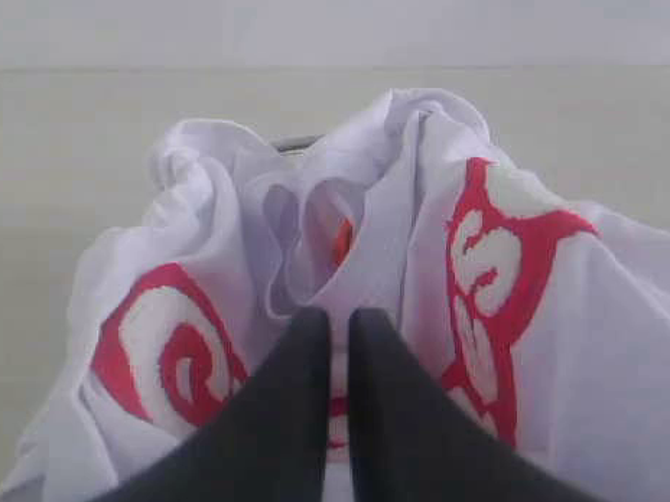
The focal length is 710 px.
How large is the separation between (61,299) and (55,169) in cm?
14.9

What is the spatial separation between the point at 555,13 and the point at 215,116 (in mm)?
315

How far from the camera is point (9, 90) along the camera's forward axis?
2.025 feet

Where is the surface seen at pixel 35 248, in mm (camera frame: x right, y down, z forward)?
(-182, -2, 440)

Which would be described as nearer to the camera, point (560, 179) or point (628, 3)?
point (560, 179)

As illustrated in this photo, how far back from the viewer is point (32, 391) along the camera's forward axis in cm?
34.7

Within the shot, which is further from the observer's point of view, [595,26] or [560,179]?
[595,26]

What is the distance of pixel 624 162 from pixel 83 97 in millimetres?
439

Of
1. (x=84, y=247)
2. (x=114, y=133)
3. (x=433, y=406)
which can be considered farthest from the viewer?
(x=114, y=133)

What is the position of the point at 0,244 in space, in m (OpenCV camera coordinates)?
(-0.205, -0.005, 0.445)

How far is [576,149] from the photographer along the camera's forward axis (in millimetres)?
506

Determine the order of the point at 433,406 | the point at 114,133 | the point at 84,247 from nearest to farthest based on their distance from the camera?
the point at 433,406, the point at 84,247, the point at 114,133

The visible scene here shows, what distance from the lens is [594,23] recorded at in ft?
2.056

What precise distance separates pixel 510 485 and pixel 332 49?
2.014 feet

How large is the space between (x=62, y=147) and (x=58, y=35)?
158 mm

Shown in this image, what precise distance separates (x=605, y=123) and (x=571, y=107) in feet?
0.112

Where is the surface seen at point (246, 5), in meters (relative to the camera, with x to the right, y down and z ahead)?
(-0.079, -0.219, 0.620)

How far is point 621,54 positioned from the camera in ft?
2.105

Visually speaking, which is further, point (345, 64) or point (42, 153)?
point (345, 64)

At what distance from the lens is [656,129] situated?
52.5 cm

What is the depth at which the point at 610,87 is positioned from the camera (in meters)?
0.582

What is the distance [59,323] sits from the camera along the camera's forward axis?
0.386 meters

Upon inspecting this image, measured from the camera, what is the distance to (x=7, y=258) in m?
0.432
